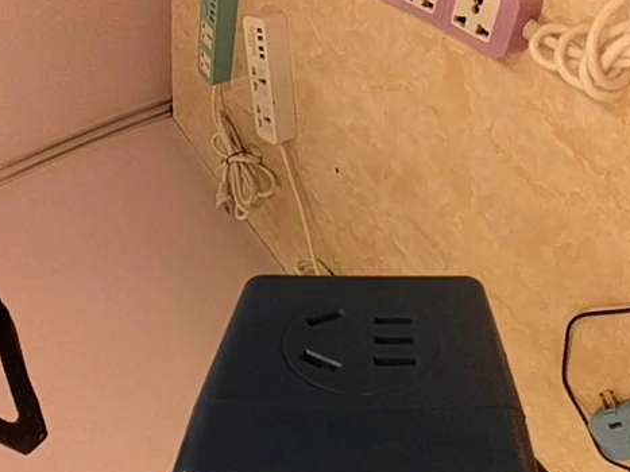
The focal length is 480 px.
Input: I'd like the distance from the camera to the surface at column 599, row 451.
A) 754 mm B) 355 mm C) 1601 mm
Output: B
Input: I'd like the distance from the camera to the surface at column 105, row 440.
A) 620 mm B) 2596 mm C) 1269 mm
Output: A
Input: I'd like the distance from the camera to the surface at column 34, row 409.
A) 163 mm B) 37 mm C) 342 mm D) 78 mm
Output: A
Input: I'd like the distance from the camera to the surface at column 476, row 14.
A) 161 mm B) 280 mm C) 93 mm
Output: B
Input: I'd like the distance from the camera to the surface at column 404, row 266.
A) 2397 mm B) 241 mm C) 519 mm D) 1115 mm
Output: C
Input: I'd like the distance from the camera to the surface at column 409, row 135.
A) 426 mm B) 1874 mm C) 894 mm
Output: A
